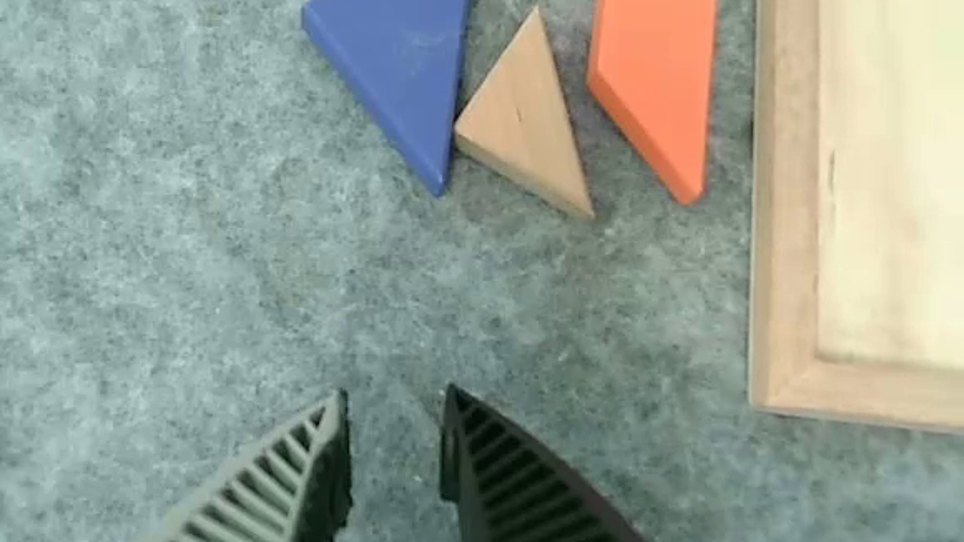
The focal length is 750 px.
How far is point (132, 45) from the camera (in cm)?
16.6
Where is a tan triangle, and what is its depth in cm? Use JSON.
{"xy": [527, 120], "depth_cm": 15.5}
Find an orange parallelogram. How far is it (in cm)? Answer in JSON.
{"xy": [652, 47], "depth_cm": 15.6}
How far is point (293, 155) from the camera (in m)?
0.162
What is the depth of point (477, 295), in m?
0.156
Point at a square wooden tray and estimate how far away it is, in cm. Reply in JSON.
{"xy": [782, 170], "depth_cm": 15.7}
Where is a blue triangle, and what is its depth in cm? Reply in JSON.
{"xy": [401, 37], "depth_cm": 15.8}
